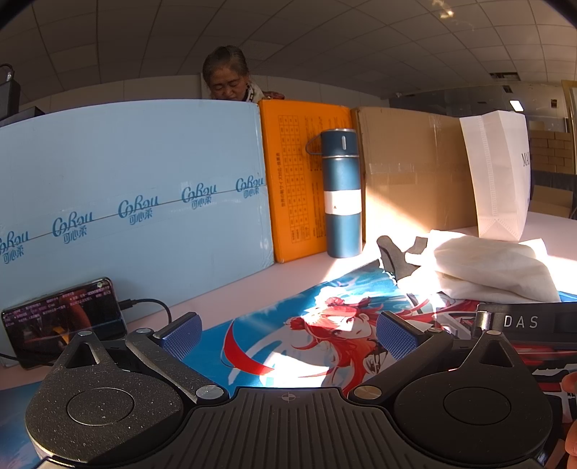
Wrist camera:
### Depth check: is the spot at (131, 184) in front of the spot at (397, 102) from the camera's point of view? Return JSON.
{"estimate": true}

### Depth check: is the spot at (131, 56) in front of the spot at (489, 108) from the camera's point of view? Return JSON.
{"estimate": true}

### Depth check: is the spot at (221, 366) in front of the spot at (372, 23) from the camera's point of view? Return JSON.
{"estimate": true}

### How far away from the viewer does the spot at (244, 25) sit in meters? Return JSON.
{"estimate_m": 2.16}

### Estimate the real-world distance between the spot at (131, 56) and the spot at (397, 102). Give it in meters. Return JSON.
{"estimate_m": 5.15}

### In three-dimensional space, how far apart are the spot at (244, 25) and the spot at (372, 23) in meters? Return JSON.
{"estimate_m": 1.44}

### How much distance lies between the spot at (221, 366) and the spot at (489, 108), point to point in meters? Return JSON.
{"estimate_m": 6.17}

